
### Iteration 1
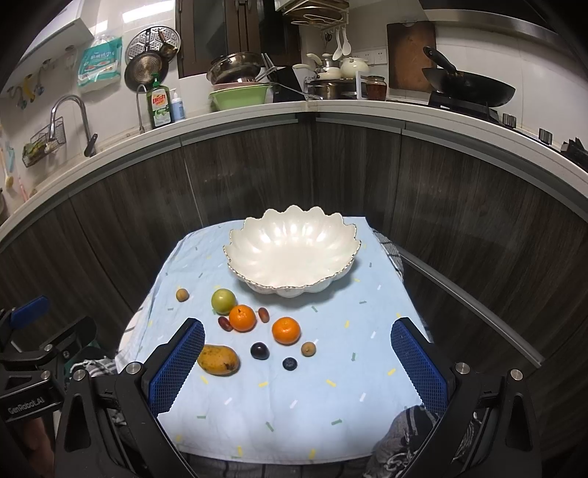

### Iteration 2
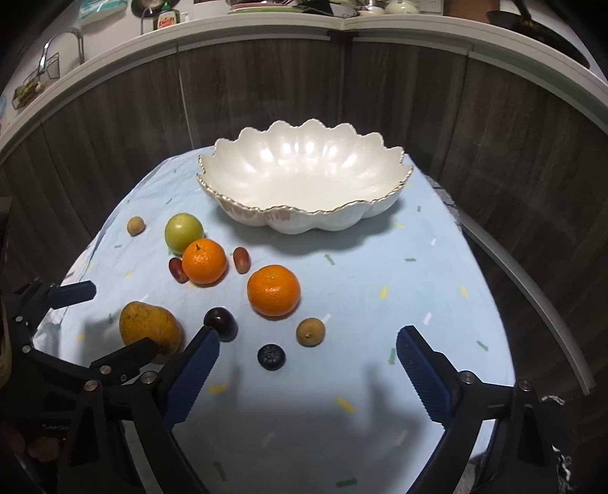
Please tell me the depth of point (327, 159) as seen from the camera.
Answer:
372 mm.
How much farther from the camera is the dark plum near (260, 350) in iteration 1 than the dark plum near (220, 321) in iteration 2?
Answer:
146 mm.
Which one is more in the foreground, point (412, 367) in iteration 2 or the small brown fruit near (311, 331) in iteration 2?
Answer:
Point (412, 367) in iteration 2.
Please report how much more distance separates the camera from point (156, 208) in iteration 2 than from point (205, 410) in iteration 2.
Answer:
169 mm.
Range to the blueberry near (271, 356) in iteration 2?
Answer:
164 mm.
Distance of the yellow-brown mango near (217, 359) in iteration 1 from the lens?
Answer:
289 mm.
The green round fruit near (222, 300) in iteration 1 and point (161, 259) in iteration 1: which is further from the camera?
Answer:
Point (161, 259) in iteration 1.
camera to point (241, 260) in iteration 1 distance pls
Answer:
479 mm.
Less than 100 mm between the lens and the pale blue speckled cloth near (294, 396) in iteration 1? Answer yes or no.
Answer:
No.
